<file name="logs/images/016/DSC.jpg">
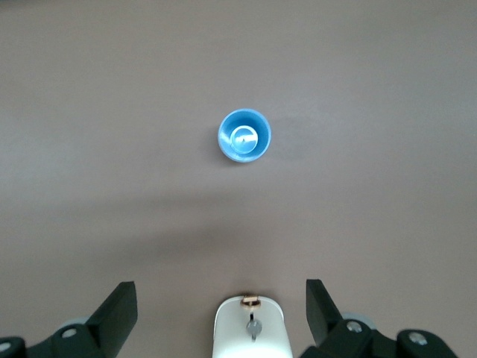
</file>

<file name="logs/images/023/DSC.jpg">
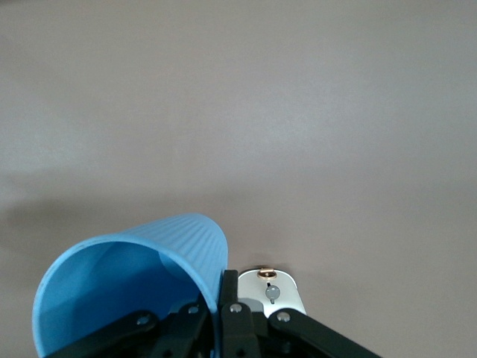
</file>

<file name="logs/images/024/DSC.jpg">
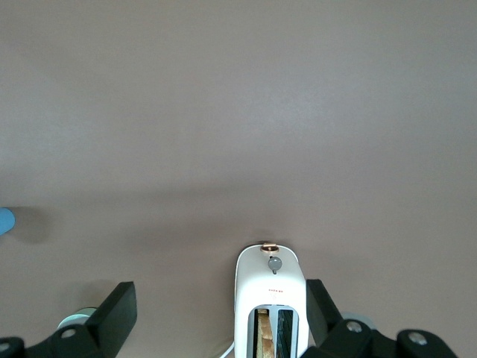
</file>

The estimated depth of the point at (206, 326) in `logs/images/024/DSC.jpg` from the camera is 69 centimetres.
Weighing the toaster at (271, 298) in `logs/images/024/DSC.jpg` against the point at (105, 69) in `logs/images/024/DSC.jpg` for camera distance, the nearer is the toaster at (271, 298) in `logs/images/024/DSC.jpg`.
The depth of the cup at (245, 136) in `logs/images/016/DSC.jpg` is 55 centimetres.
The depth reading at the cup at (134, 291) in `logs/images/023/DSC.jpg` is 19 centimetres.
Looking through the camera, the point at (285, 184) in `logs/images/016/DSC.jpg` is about 57 centimetres away.
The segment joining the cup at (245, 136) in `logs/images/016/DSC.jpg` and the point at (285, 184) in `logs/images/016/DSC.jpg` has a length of 12 centimetres.
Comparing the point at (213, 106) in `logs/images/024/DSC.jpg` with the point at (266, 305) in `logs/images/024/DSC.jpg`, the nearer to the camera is the point at (266, 305) in `logs/images/024/DSC.jpg`.
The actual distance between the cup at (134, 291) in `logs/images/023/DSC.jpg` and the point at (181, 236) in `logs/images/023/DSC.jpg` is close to 7 centimetres.
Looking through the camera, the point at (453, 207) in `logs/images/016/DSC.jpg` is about 57 centimetres away.
